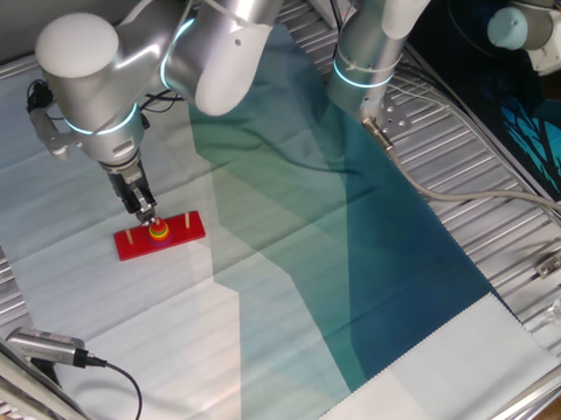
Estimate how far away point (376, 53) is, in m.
1.007
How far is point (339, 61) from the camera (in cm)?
107.9
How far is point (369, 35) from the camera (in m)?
0.979
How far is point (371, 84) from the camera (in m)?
1.084
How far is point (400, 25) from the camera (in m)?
0.945
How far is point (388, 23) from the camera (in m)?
0.936
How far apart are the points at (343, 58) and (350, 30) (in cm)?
6.4
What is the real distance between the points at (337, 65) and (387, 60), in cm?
10.6
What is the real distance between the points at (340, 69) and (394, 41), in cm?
12.9
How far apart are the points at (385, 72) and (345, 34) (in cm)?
11.3
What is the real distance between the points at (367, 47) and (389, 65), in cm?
7.9
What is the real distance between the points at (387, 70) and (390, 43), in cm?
8.1
